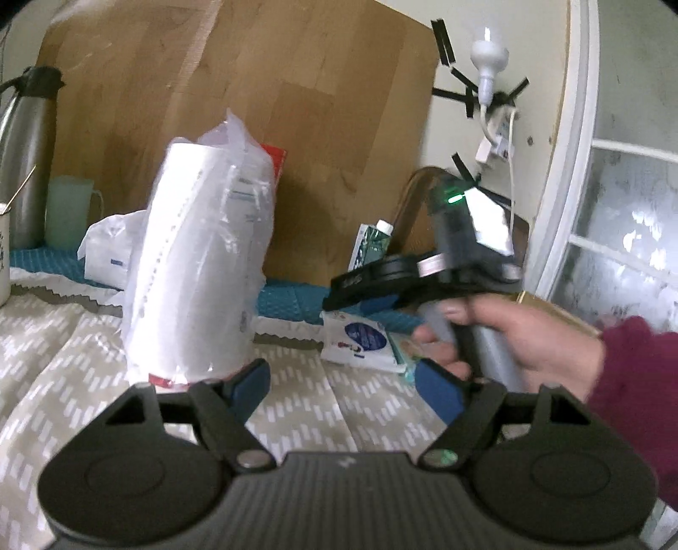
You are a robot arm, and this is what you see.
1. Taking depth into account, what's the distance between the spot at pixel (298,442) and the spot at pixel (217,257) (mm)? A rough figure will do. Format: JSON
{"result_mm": 115}
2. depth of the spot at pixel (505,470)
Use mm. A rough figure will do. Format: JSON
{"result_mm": 50}
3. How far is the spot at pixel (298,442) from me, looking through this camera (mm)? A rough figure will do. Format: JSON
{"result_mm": 170}
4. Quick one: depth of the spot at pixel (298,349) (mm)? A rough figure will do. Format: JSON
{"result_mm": 279}
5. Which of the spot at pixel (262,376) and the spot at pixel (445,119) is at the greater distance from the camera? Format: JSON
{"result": "spot at pixel (445,119)"}
